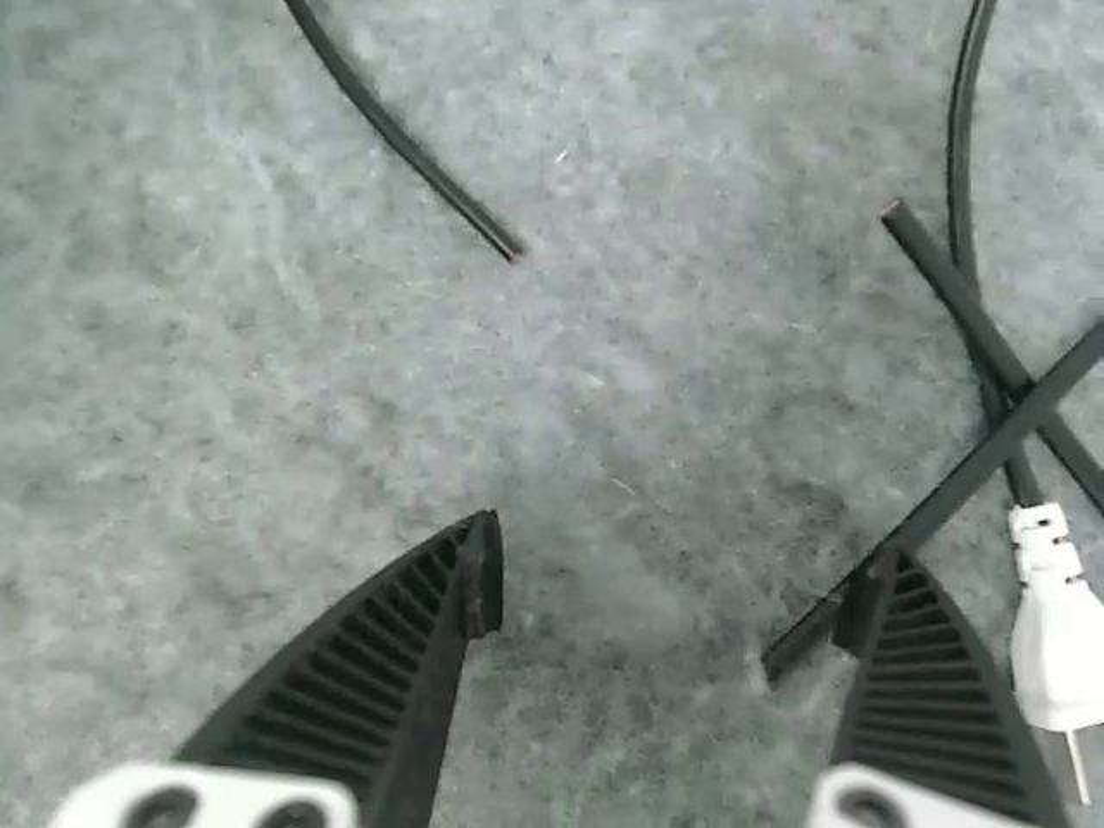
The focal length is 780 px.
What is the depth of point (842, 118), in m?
0.157
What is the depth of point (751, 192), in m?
0.153
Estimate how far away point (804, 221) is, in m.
0.153
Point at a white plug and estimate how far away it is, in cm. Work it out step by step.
Pixel: (1051, 613)
Endpoints: (1055, 504), (1059, 775)
Apparent size = sqrt((1059 - 1055)^2 + (775 - 504)^2) = 271 px
True size ≈ 4.8 cm
Depth = focal length * true size / apparent size = 780 * 4.8 / 271 = 13.8 cm
